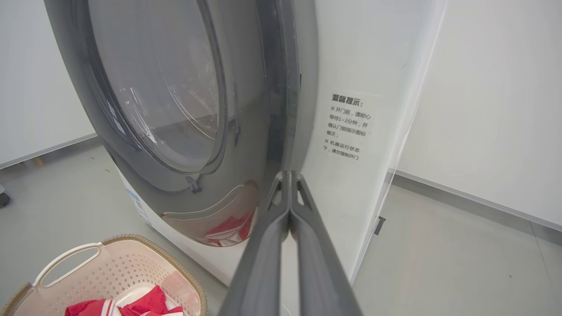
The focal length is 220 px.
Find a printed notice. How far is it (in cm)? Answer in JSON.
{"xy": [348, 126], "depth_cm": 15.5}
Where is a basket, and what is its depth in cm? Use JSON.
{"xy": [131, 266], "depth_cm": 43.6}
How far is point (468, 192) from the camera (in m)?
0.665
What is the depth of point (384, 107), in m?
0.137
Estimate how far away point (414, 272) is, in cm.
53.5
